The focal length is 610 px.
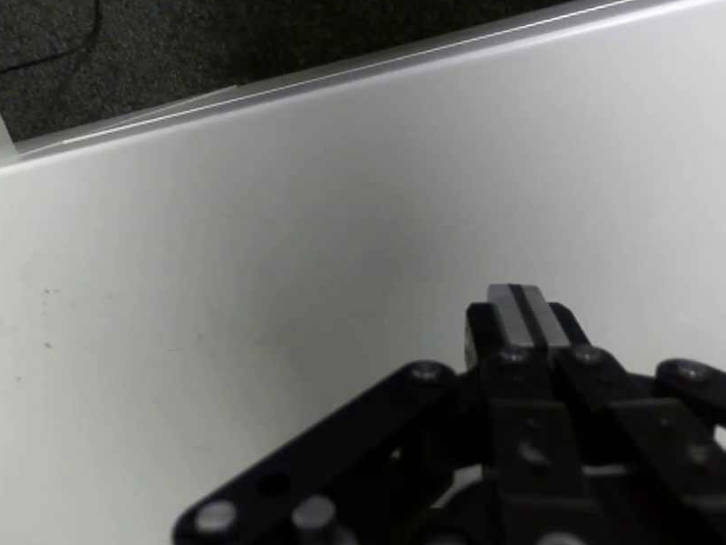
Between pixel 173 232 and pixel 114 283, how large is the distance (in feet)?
0.18

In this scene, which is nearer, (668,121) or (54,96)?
(668,121)

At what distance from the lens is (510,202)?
0.32 m

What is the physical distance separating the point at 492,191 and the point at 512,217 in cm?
1.8

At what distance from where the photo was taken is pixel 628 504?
0.294ft

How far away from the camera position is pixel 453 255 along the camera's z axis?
0.34 meters

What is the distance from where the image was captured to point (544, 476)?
85 mm

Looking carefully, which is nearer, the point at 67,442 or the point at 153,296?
the point at 153,296

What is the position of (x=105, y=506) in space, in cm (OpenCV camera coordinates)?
(-18.8, 17.2, 46.7)

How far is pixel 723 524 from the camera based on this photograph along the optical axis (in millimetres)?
74

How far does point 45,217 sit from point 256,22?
91.4cm

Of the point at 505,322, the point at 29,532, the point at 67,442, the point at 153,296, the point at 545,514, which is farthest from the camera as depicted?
the point at 29,532

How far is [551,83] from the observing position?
29.5 centimetres

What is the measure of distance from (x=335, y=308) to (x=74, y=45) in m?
1.17

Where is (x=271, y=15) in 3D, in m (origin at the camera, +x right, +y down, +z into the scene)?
(-0.173, -0.492, 1.166)

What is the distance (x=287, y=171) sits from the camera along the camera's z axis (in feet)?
1.11

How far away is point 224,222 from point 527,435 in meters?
0.29

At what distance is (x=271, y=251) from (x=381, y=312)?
74mm

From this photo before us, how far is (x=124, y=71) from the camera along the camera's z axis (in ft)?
4.15

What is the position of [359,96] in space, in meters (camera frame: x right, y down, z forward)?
(-0.001, -0.092, 0.315)

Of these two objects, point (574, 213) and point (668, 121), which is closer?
point (668, 121)

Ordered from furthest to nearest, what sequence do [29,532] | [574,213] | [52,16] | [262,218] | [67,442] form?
1. [52,16]
2. [29,532]
3. [67,442]
4. [262,218]
5. [574,213]

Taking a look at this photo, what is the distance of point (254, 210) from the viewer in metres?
0.35
